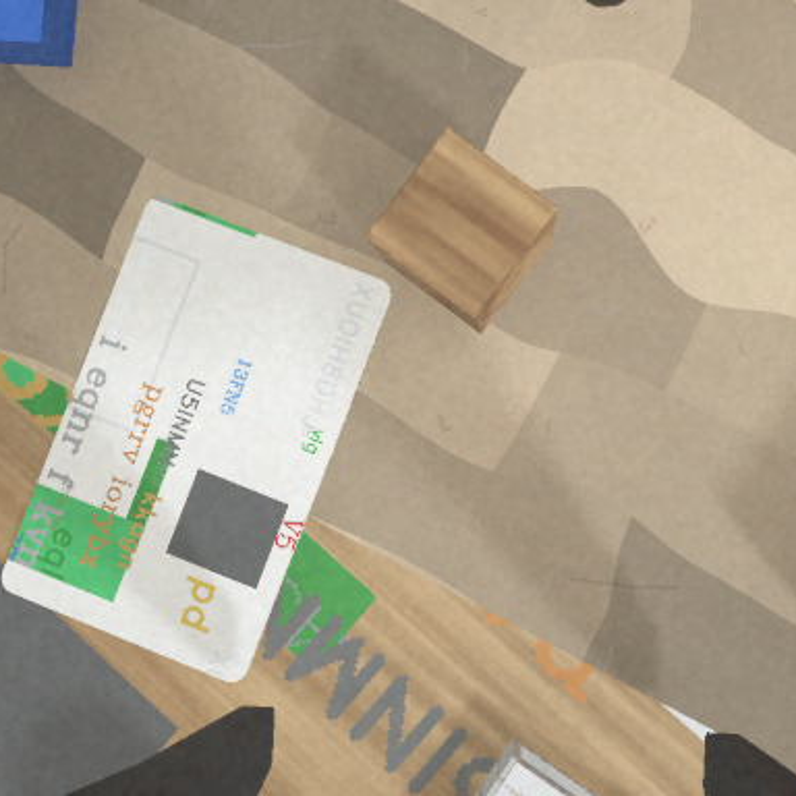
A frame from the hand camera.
planar TCP move to the block @ column 463, row 229 ... left by 0 cm / up by 9 cm
L/R of the card w.r.t. gripper ... left
the spot at column 322, row 658 from gripper fingertips ... 4 cm
the card vertical offset from gripper line, gripper frame ... up by 6 cm
left-right and up-down from the tool axis to the spot at column 564, row 237 ... right by 2 cm / up by 10 cm
